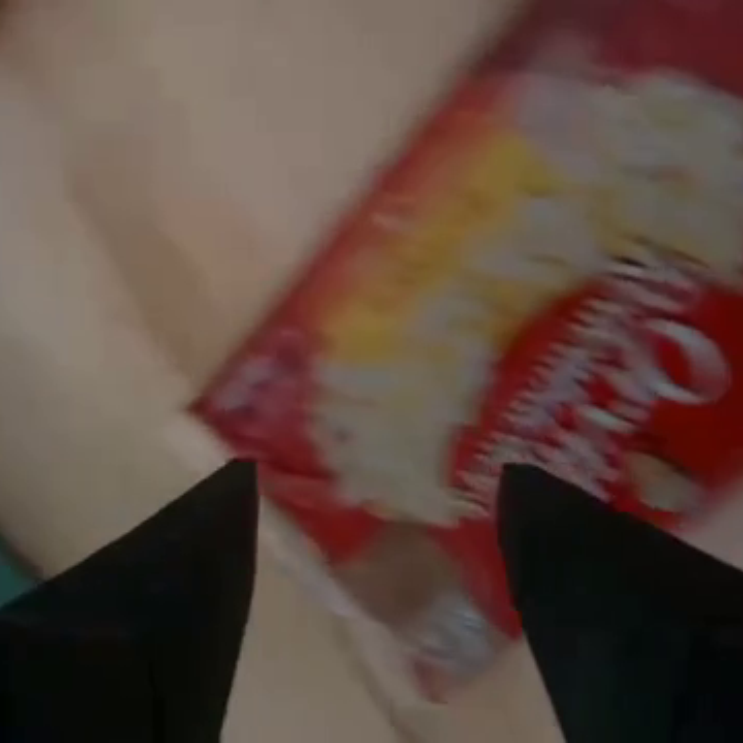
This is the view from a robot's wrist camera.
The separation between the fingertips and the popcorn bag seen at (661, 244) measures 3 in.
